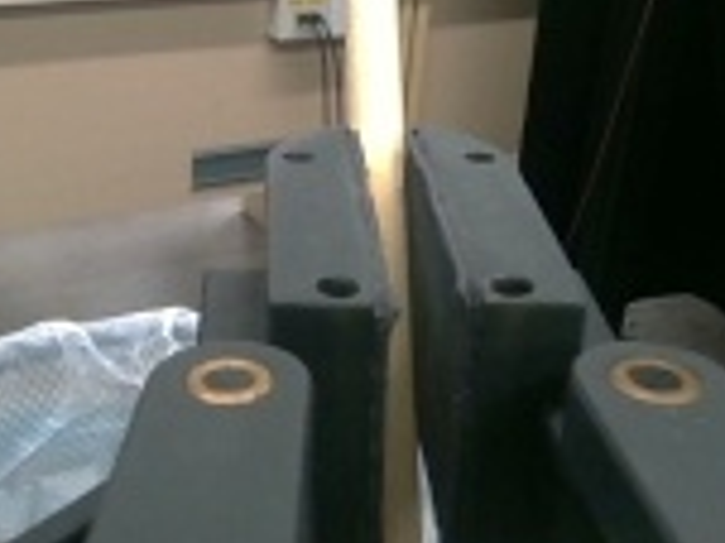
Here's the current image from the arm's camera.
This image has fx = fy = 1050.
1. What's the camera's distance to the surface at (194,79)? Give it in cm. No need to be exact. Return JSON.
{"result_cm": 156}
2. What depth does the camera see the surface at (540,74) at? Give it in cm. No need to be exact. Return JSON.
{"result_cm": 162}
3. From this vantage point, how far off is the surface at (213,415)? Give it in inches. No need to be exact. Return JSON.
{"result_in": 3}
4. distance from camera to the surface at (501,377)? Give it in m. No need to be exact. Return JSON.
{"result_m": 0.08}
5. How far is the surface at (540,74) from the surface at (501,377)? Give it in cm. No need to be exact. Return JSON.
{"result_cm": 159}
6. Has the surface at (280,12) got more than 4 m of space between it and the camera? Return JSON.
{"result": false}
